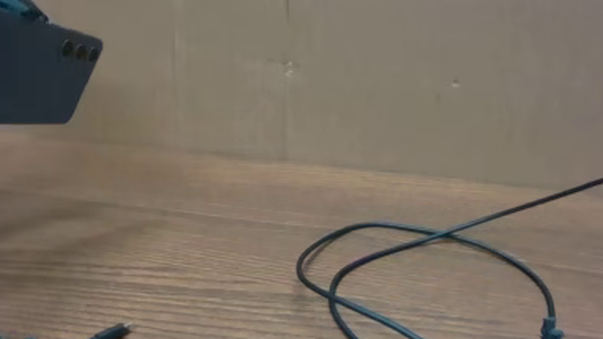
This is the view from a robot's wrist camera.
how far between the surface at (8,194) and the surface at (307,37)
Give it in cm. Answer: Around 38.2 centimetres.
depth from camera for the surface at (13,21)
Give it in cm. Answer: Around 30.5 centimetres.
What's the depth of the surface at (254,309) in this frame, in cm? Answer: Around 39.1 centimetres.
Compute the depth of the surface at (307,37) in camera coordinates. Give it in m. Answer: Around 0.601 metres.
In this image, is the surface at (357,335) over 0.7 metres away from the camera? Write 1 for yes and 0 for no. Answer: 0
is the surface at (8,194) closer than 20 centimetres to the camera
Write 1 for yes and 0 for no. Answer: 0
